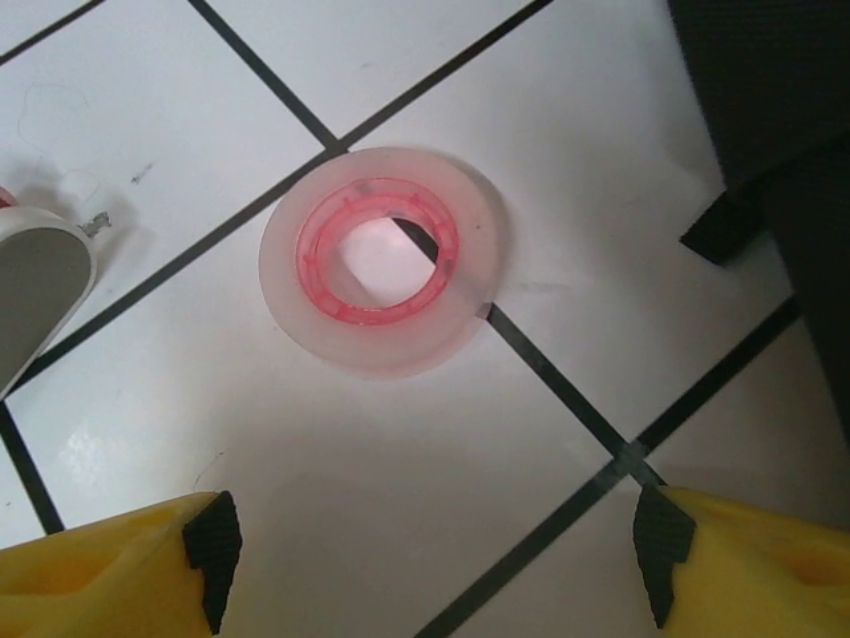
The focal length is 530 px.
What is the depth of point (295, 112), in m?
0.140
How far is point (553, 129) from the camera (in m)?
0.129
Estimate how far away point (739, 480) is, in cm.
9.8
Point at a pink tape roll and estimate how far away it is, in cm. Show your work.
Pixel: (385, 259)
Edge pixels: (259, 261), (498, 261)
Size in the image = 498 − 259 = 239 px
Actual size ≈ 5.6 cm
Distance from the camera = focal length × actual size / size in the image = 530 × 5.6 / 239 = 12.4 cm
